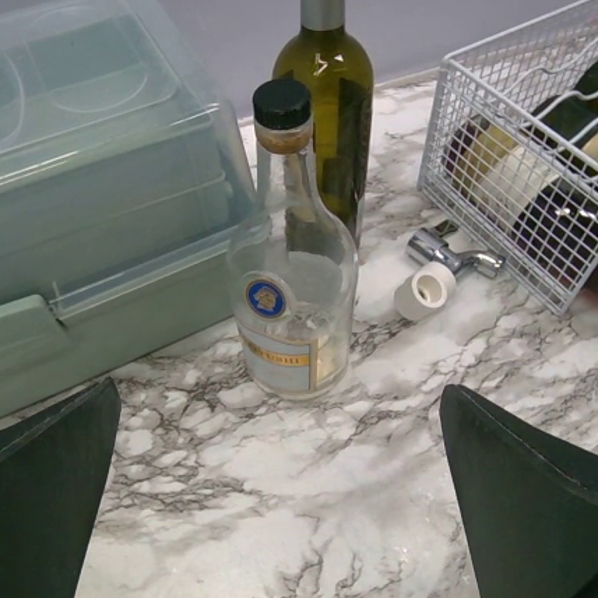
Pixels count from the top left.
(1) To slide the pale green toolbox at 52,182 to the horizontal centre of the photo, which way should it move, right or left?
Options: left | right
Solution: right
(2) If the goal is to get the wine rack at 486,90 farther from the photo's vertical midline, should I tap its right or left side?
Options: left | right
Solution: left
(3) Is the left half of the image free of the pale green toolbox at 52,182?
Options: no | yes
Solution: no
